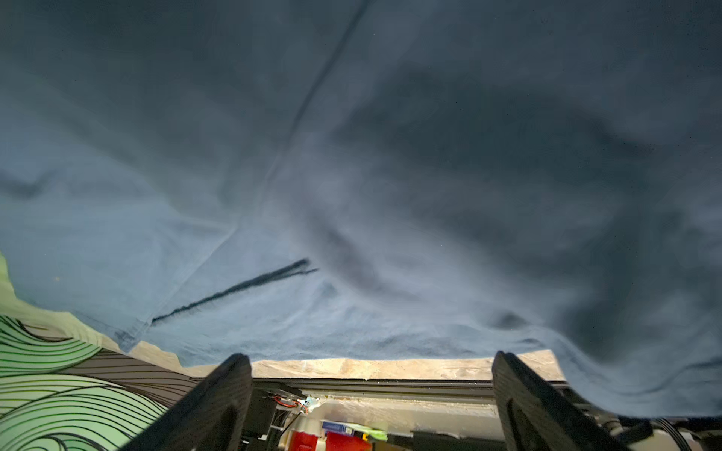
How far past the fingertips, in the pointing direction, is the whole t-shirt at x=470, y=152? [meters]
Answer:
0.012 meters more.
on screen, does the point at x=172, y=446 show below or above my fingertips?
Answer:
In the photo, the point at x=172, y=446 is below the fingertips.
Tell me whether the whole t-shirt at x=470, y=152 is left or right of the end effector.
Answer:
Right.
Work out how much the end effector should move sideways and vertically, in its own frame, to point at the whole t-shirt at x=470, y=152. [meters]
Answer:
Shift 0.029 meters right and 0.072 meters up.
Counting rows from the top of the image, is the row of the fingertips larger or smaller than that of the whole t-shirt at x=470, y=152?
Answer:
The row number is larger for the fingertips.
